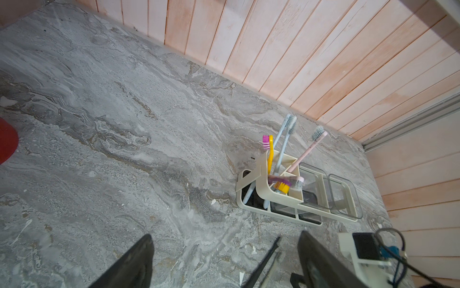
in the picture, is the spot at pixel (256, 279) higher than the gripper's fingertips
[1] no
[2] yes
1
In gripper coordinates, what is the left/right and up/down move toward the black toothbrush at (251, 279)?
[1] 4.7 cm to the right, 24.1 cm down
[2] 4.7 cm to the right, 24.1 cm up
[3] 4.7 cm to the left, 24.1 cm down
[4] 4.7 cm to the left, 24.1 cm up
1
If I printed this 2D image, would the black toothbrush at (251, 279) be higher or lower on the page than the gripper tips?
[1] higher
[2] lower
2
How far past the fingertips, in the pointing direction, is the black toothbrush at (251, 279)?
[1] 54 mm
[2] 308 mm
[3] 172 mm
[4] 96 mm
4
